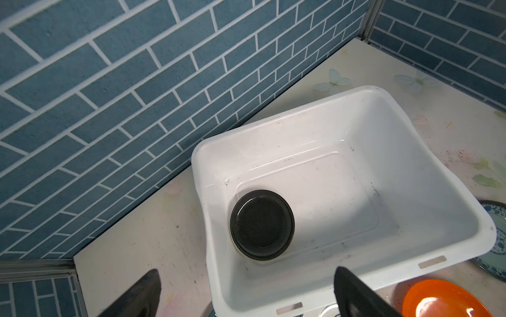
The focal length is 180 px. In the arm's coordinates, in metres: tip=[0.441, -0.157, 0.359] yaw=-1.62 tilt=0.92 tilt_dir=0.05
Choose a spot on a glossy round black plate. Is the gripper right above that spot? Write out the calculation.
Glossy round black plate: at (262, 222)
Where the gripper would land: (265, 268)
Offset right in the image ≈ 0.000 m
Offset up in the image ≈ 0.090 m
Image right, in the arm's axes = (cos(yaw), sin(yaw)) = (cos(-1.62), sin(-1.62)) = (-0.049, -0.999)
Image up, in the arm's axes = (-sin(yaw), cos(yaw)) = (0.999, -0.049)
Move = offset right * image right + offset up * image up = 0.000 * (-0.049, -0.999) + 0.090 * (0.999, -0.049) = (0.090, -0.004) m
New position = tip + move = (0.441, -0.157) + (0.090, -0.004) = (0.531, -0.161) m
Distance to move = sqrt(0.090^2 + (-0.004)^2) = 0.090 m
Lined up (within 0.02 m)? 0.090 >= 0.02, so no
